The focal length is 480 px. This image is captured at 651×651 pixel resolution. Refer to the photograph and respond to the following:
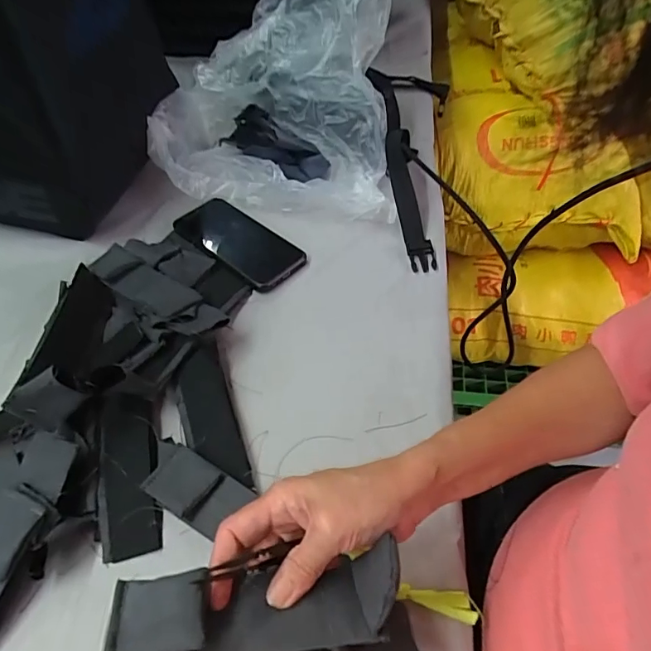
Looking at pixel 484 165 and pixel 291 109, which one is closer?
pixel 291 109

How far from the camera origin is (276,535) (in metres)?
0.31

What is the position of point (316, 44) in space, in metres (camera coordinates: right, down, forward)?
(-0.011, -0.363, 0.618)

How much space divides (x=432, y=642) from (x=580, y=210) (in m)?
0.78

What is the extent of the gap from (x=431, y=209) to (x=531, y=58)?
0.45 metres

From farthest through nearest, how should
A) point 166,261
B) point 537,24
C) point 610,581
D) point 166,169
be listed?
point 537,24 → point 166,169 → point 166,261 → point 610,581

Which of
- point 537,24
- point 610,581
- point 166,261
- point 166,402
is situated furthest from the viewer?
point 537,24

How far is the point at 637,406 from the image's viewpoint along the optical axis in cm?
34.9

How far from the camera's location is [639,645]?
0.746 ft

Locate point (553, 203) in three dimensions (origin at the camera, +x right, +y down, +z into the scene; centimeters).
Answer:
(41.8, -22.4, 87.6)

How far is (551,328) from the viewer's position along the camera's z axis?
97.6cm

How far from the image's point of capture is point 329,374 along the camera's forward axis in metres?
0.49

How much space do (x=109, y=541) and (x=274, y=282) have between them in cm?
29.1

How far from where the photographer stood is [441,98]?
30.01 inches

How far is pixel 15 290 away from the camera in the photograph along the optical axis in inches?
21.96

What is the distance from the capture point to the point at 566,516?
1.139ft

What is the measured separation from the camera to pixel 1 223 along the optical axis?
23.09 inches

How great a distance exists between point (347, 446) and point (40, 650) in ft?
0.90

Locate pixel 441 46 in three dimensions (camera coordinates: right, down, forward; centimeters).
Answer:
(25.5, -61.2, 105.0)

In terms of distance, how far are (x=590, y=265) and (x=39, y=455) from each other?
976 mm

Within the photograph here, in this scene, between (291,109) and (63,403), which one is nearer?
(63,403)

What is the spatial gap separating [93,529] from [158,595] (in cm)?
16.6

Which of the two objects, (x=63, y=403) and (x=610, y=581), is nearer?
(x=610, y=581)
